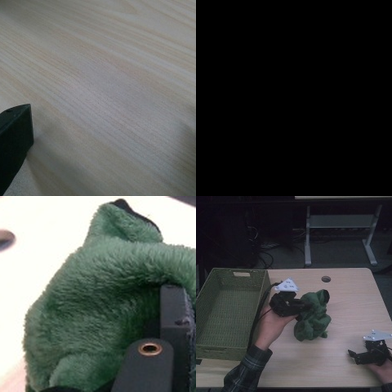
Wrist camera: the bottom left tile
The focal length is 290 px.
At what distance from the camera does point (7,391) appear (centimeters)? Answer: 30.4 cm
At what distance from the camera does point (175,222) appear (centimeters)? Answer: 45.4 cm
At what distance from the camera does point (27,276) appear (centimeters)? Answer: 39.8 cm
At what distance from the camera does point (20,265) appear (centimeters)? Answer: 41.2 cm
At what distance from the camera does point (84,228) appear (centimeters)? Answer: 45.5 cm
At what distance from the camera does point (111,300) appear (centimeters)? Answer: 11.2 cm
